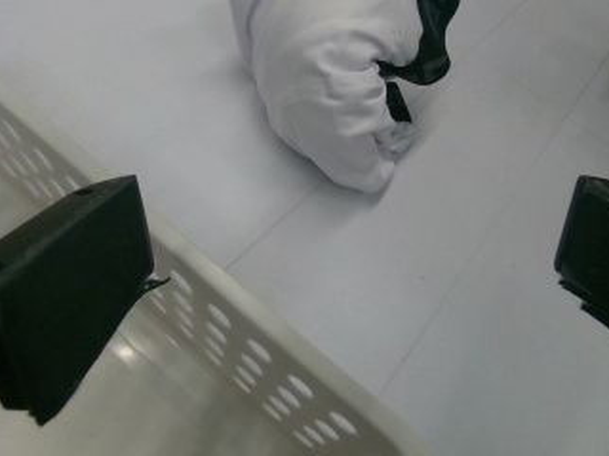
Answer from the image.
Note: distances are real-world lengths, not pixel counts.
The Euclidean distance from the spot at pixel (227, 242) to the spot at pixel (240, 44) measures 12.4cm.
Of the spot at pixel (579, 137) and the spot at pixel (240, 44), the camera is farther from the spot at pixel (579, 137).
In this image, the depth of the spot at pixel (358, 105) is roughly 18.9cm.
